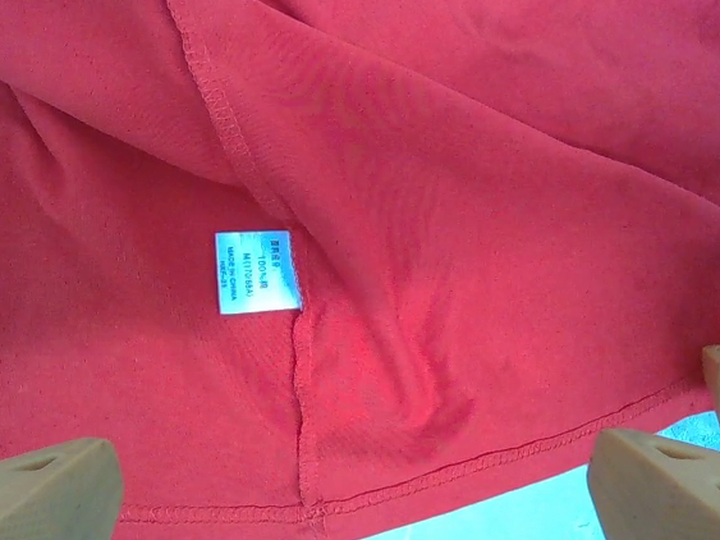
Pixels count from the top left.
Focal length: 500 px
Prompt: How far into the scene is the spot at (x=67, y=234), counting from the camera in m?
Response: Approx. 0.173 m.

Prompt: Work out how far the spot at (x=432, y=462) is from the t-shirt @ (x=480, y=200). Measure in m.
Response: Approx. 0.114 m.

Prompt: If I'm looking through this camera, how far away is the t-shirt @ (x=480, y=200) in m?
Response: Approx. 0.218 m.

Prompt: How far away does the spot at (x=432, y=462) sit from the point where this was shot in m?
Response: Approx. 0.212 m.

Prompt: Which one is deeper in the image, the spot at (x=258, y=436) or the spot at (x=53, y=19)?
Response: The spot at (x=258, y=436).

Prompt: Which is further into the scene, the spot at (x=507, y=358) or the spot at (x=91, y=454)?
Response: The spot at (x=507, y=358).

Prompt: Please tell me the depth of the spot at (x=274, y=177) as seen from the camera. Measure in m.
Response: Approx. 0.174 m.

